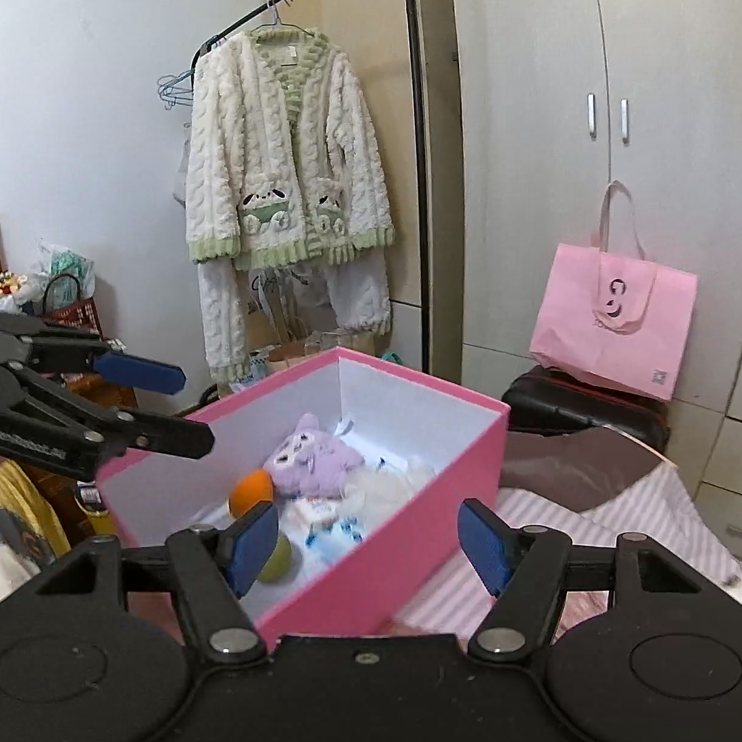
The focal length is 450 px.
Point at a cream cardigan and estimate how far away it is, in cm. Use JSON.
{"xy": [288, 161], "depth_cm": 98.2}
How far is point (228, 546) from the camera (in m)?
0.101
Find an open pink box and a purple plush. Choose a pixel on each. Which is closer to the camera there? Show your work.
Open pink box: pixel (421, 513), depth ≈ 29.1 cm
Purple plush: pixel (312, 459), depth ≈ 40.4 cm
Depths: 29.1 < 40.4
Closer to the camera: open pink box
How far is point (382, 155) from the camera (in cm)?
117.6
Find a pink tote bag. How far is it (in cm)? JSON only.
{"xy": [612, 328], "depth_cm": 78.6}
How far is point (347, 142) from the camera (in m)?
1.053
